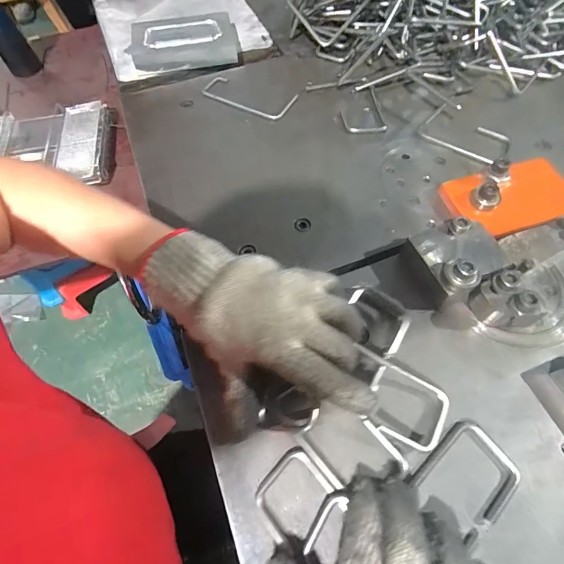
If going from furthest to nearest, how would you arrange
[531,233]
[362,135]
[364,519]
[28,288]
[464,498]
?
[28,288] → [362,135] → [531,233] → [464,498] → [364,519]

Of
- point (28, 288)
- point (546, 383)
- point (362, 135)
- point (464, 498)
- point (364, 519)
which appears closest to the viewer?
point (364, 519)

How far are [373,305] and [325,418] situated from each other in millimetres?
108

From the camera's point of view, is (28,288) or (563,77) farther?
(28,288)

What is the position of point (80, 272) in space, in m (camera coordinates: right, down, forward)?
(-0.640, -0.029, 1.121)

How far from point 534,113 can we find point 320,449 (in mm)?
467

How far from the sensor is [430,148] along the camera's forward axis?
1.354ft

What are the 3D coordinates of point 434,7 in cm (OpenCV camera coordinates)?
(22.2, -39.9, 51.3)

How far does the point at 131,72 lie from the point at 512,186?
20.18 inches

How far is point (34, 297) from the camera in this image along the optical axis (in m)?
1.295

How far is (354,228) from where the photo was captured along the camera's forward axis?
36.0cm

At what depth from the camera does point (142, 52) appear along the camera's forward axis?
1.636 ft

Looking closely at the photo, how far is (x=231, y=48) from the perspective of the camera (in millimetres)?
506

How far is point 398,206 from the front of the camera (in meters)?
0.373

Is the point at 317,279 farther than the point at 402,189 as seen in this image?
No

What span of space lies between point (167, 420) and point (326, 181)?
0.440 m

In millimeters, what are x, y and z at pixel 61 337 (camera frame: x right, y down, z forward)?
(-755, 191, 1209)

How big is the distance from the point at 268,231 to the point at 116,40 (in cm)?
44.5

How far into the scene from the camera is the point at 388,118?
43.9 cm

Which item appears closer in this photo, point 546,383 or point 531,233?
point 546,383

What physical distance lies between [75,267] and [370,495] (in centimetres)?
113.1

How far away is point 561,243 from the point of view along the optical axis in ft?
1.058

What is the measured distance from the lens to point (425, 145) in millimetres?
417
